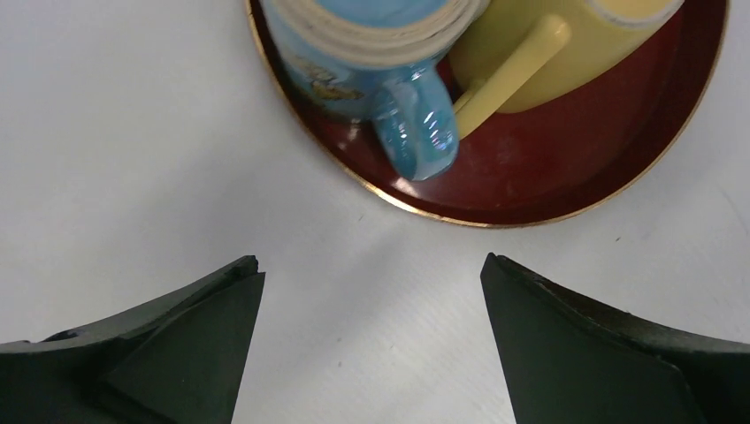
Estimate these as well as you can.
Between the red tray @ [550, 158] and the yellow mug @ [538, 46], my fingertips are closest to the yellow mug.
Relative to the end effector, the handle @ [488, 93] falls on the right.
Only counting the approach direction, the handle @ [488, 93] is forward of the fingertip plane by 8.2 centimeters.
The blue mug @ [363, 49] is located 7.7 centimeters from the end effector's fingertips.
